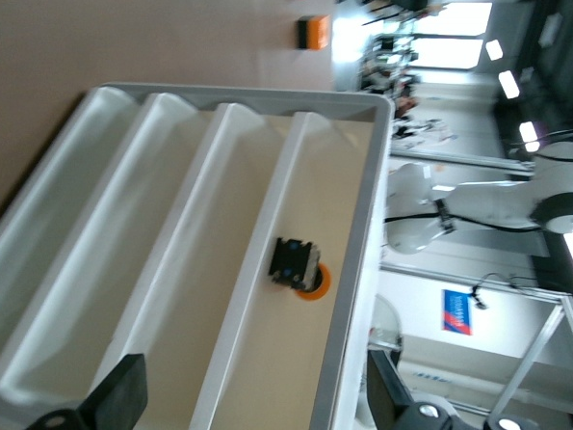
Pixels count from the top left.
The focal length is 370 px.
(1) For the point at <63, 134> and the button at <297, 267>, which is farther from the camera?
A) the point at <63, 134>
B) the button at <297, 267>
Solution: A
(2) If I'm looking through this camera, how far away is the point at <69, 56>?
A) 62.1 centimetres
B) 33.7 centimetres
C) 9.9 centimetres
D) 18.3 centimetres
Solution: B
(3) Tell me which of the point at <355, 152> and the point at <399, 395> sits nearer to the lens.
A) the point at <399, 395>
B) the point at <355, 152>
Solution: A
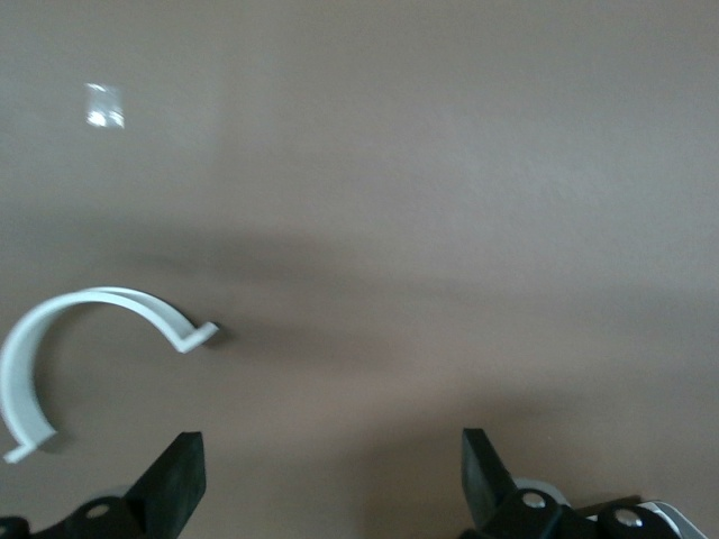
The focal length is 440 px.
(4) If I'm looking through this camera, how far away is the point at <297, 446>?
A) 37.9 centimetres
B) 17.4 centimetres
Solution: A
